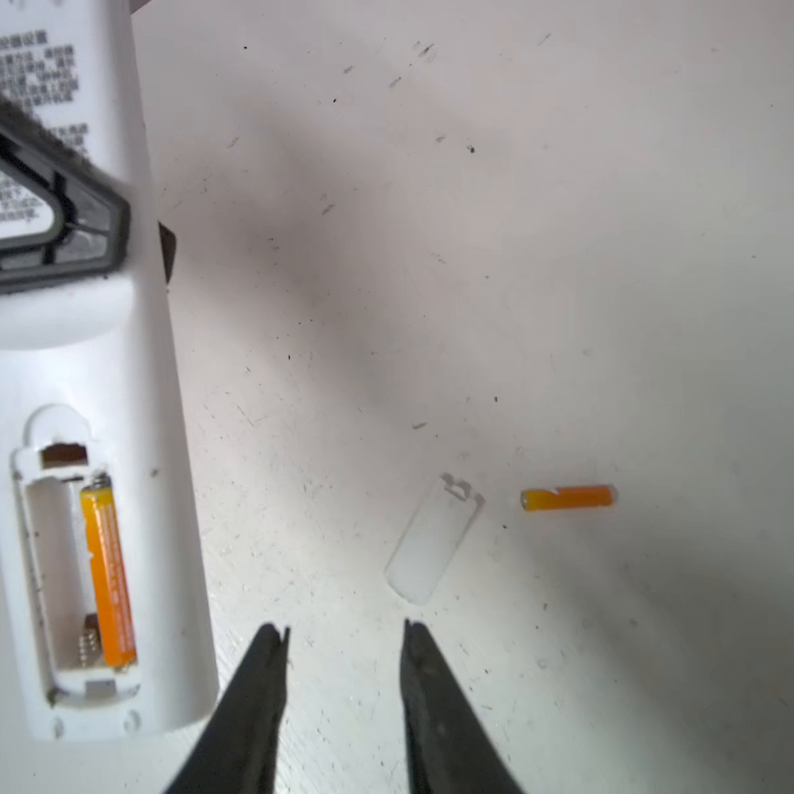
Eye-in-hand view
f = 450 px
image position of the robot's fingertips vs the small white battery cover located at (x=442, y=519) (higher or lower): lower
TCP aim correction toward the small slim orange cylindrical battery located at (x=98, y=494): left: 0.06 metres; up: 0.02 metres
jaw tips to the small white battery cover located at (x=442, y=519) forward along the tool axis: 0.12 metres
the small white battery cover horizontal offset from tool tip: right: 0.06 metres
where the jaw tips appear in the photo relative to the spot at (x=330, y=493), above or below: below
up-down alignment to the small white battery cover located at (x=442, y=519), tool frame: down: 0.08 metres
